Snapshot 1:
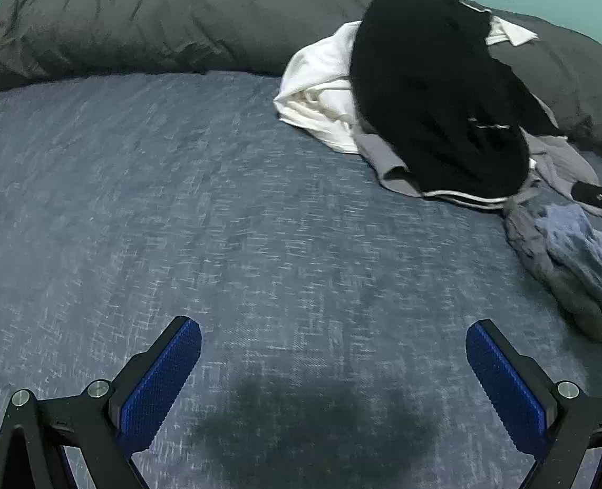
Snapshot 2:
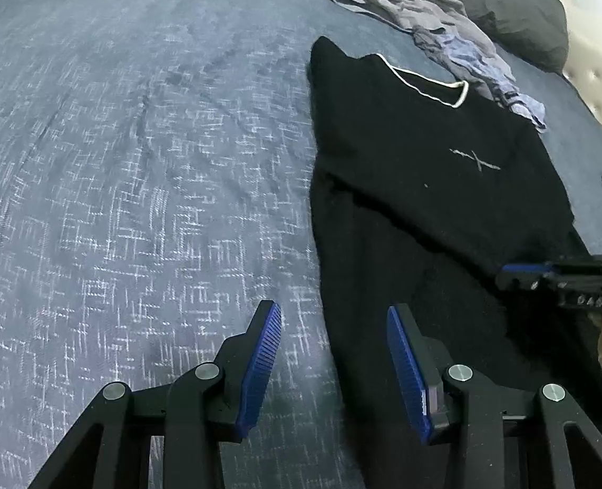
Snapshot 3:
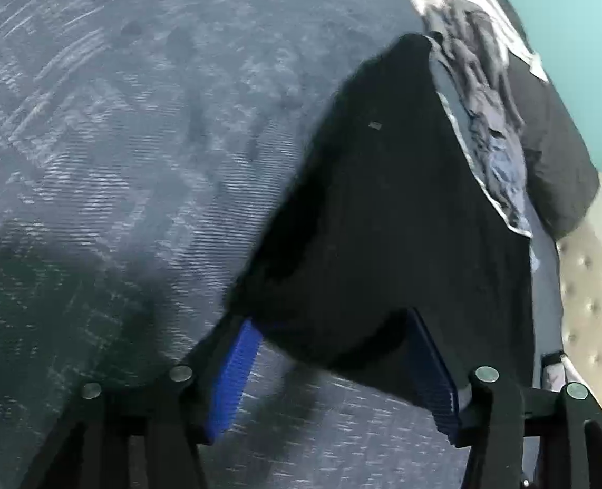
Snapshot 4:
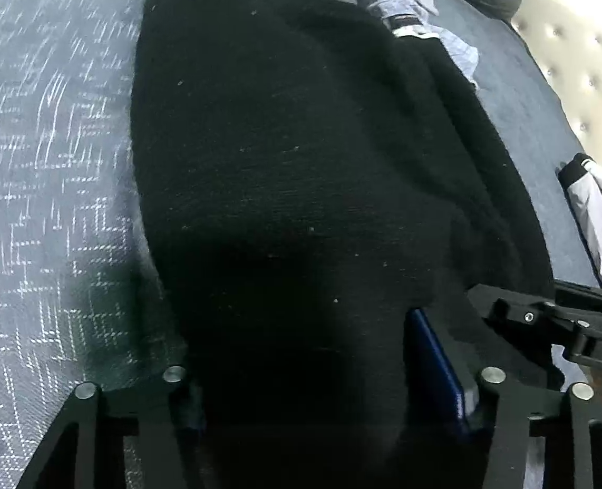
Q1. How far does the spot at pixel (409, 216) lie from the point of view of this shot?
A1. ~12.4 centimetres

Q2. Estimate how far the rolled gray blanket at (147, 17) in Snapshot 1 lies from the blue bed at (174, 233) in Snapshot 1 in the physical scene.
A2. ~40.4 centimetres

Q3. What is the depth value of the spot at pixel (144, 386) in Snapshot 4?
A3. ~7.5 centimetres

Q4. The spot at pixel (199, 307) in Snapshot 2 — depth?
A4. ~18.6 centimetres

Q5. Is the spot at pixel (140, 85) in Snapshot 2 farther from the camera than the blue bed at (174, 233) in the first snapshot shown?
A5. No

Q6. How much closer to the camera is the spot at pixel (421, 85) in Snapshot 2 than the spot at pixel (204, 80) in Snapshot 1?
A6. 7.6 centimetres

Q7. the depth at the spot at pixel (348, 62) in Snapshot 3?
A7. ~21.4 centimetres

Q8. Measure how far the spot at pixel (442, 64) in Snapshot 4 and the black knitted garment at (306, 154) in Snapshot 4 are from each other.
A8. ~15.9 centimetres

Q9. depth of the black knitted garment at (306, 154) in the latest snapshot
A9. ~11.0 centimetres

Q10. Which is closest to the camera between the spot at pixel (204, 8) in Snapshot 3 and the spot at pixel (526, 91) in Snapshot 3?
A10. The spot at pixel (204, 8) in Snapshot 3

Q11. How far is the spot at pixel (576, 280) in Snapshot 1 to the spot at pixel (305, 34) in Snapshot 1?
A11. ~53.0 centimetres

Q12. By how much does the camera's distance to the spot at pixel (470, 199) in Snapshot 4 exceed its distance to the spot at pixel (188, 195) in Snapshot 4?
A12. ~5.6 centimetres

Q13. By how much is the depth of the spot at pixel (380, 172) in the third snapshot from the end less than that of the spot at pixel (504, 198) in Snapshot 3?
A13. 19.6 centimetres

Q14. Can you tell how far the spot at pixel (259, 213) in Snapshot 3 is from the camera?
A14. ~13.4 centimetres

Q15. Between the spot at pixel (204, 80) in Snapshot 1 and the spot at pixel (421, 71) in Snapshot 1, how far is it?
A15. ~34.5 centimetres

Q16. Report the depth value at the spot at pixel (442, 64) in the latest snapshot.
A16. ~18.9 centimetres

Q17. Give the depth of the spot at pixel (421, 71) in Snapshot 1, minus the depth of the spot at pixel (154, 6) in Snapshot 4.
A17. 23.8 centimetres

